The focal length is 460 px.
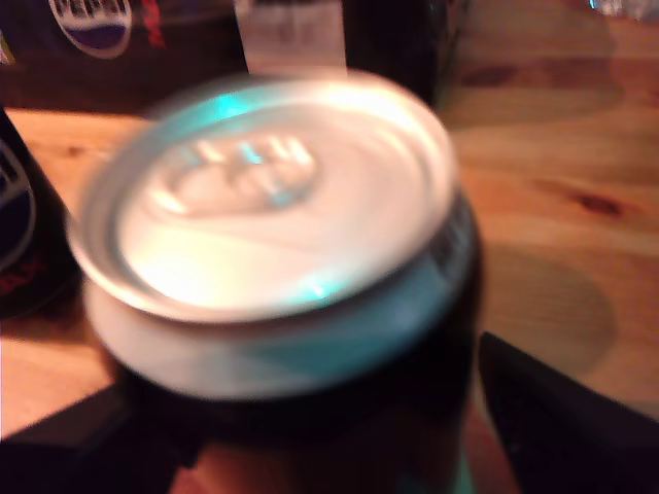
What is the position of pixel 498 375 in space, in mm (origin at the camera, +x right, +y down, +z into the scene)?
(40, 31, 115)

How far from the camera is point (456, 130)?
277 millimetres

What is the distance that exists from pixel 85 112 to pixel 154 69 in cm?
7.9

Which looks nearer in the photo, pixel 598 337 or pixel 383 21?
pixel 598 337

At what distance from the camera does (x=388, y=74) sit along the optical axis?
10.05 inches

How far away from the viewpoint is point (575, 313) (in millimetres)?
177

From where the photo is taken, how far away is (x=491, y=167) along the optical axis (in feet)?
0.81

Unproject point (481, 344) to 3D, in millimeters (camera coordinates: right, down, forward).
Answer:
(39, 26, 126)

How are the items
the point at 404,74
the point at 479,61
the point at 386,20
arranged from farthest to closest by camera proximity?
the point at 479,61 → the point at 404,74 → the point at 386,20

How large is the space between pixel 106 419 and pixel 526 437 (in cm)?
8.7

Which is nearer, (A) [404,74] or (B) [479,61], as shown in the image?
(A) [404,74]

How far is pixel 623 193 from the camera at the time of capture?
221 millimetres

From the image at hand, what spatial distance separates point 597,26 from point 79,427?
1.383 feet

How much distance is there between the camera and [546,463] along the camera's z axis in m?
0.10

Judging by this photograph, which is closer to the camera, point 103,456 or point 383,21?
point 103,456

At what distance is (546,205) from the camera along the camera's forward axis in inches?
8.71

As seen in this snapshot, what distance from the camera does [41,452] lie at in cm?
6.9

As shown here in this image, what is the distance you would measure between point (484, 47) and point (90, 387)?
33.9cm

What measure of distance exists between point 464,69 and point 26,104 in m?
0.32

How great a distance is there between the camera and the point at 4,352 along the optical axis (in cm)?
19.5

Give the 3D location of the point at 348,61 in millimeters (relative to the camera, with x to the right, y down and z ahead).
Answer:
(6, -101, 250)

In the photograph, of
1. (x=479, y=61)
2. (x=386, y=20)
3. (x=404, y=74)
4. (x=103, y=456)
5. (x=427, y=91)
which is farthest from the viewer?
(x=479, y=61)

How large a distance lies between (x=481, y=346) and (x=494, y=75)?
0.826 ft
